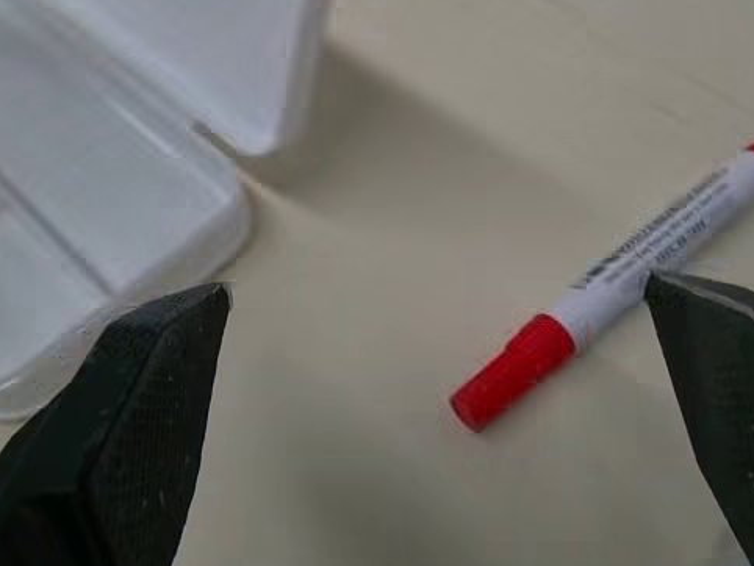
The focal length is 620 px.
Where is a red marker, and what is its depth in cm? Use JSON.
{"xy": [676, 233], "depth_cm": 18.5}
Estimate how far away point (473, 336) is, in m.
0.169
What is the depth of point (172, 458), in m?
0.076
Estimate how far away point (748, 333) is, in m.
0.075
